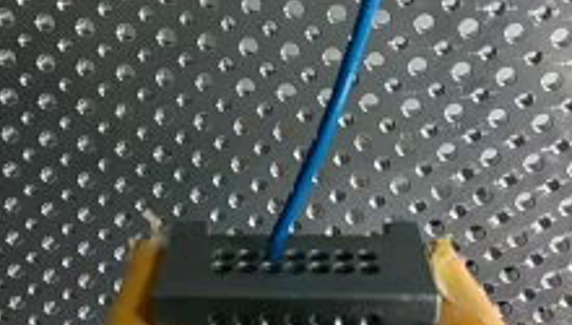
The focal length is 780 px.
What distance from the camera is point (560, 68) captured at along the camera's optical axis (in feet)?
1.163

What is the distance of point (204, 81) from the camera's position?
381 mm

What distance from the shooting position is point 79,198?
1.346ft

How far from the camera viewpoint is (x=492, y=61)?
0.357 m

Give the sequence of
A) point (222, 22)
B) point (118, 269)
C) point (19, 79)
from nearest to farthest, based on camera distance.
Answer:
1. point (222, 22)
2. point (19, 79)
3. point (118, 269)

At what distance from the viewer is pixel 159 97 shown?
1.261 feet

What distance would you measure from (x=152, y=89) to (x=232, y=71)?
42 millimetres

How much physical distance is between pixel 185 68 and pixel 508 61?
151 millimetres

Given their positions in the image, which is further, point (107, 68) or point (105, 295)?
point (105, 295)

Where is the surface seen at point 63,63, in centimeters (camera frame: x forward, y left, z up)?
(38.5, 10.9, 4.9)

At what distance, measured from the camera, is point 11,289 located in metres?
0.437

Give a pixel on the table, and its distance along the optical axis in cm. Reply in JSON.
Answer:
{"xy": [53, 146], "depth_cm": 40.2}

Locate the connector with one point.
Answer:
[297, 282]

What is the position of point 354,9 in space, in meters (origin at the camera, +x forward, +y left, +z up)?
(0.356, -0.031, 0.070)

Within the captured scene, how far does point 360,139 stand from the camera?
383mm

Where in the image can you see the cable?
(344, 74)

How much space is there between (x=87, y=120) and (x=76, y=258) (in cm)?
8.0

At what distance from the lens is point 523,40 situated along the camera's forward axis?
13.84 inches

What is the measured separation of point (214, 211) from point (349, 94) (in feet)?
0.311
